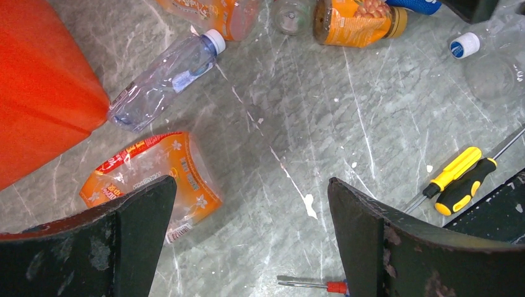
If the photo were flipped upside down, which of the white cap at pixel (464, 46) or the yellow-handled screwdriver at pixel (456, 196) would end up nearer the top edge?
the yellow-handled screwdriver
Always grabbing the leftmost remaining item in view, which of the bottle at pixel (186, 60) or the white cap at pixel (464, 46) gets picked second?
the white cap
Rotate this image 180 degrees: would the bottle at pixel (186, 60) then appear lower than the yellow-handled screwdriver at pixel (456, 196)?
yes
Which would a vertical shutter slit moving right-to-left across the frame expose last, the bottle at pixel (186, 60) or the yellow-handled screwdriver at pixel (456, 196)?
the bottle
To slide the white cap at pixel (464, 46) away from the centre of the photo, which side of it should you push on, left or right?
left
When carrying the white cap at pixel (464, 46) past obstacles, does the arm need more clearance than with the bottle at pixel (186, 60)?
no
